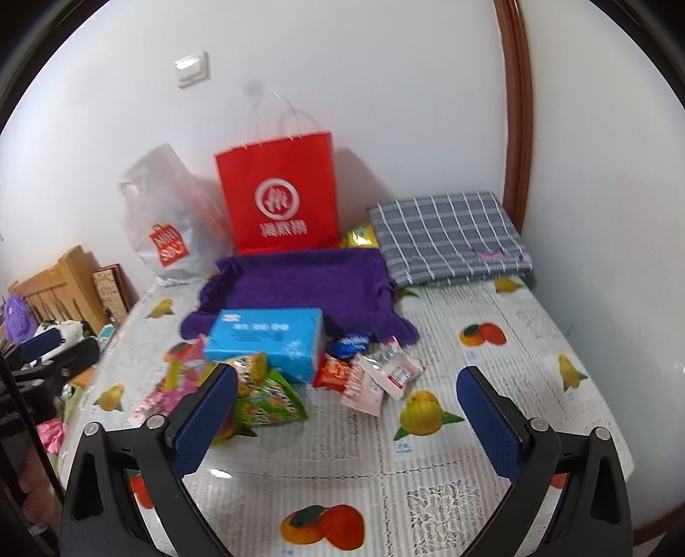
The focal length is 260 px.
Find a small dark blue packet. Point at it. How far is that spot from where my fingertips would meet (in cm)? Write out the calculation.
Where the fingertips would meet: pixel (350, 364), depth: about 12.9 cm
Small dark blue packet: pixel (352, 345), depth: about 34.3 cm
Ahead = object depth - fingertip depth = 34.3 - 12.9 = 21.4 cm
Right of the fingertips: about 0.5 cm
Down from the fingertips: about 3.4 cm
Straight-line distance = sqrt(ahead^2 + right^2 + down^2) = sqrt(21.4^2 + 0.5^2 + 3.4^2) = 21.7 cm
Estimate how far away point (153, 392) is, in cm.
28.5
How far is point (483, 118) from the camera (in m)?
0.49
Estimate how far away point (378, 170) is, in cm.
58.0
